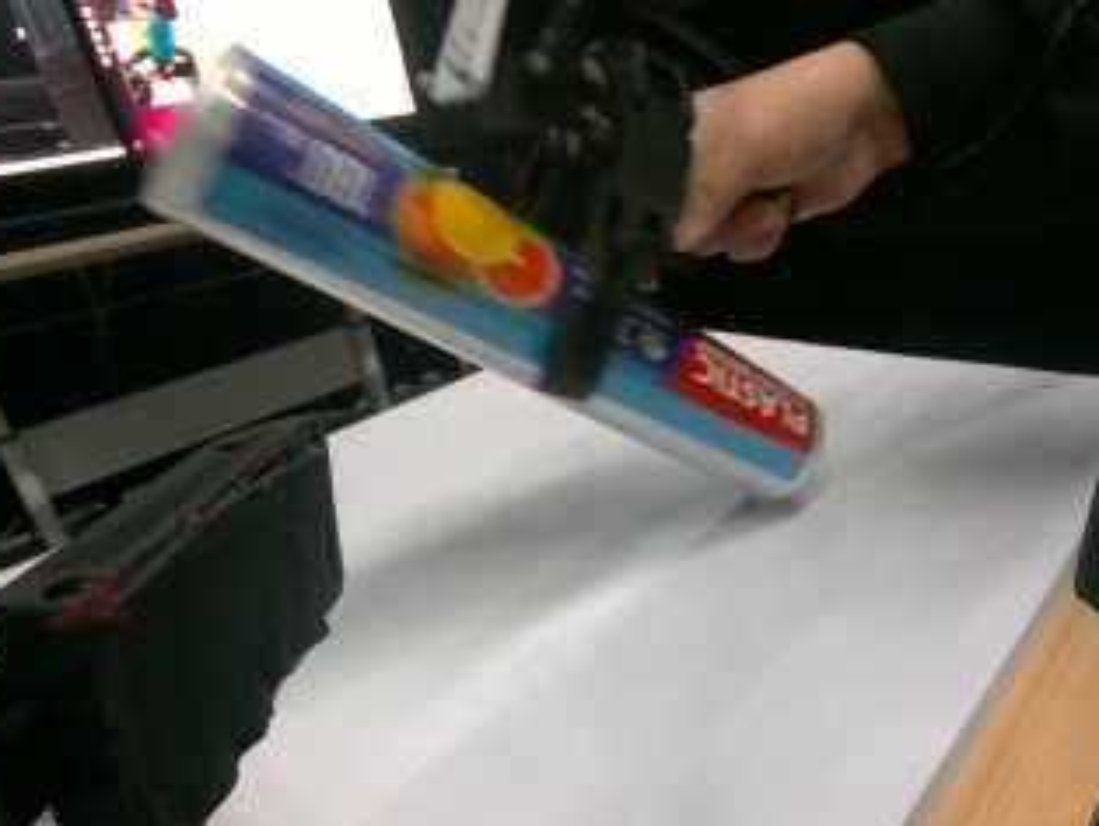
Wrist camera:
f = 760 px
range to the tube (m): 0.265
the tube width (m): 0.058
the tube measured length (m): 0.300
